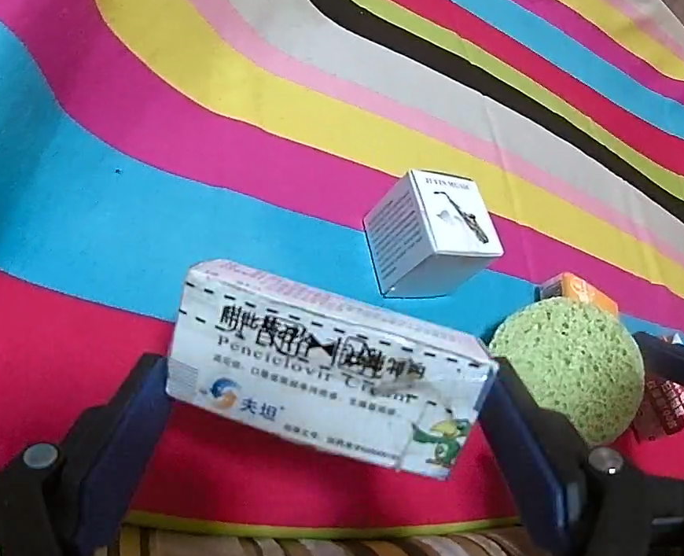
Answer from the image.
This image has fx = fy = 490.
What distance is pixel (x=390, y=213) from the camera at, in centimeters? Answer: 20.6 cm
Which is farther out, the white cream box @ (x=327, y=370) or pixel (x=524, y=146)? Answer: Pixel (x=524, y=146)
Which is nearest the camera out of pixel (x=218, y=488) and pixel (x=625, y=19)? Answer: Pixel (x=218, y=488)
